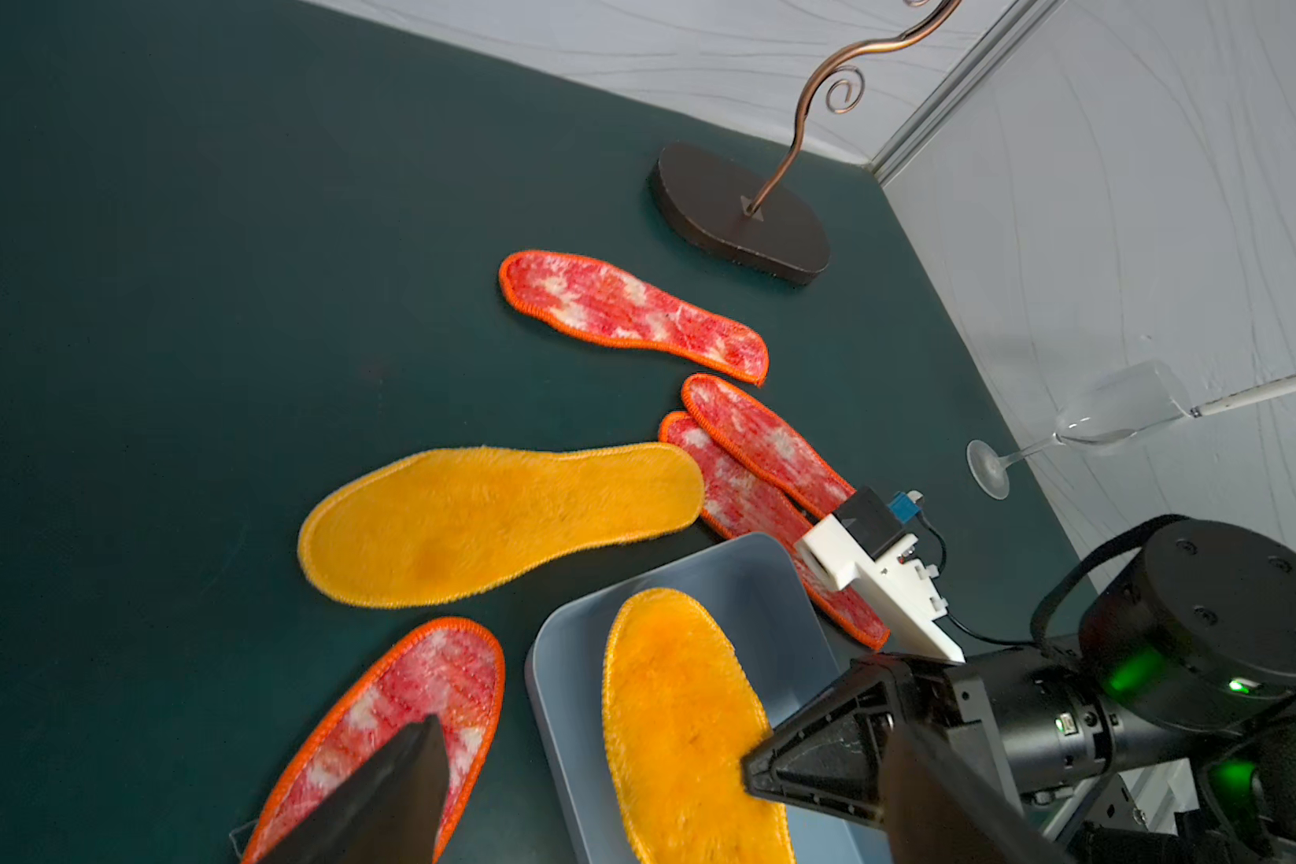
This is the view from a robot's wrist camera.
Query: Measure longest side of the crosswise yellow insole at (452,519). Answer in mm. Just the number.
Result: 229
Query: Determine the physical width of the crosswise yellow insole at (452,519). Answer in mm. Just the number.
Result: 73
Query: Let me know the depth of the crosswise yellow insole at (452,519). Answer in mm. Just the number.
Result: 291
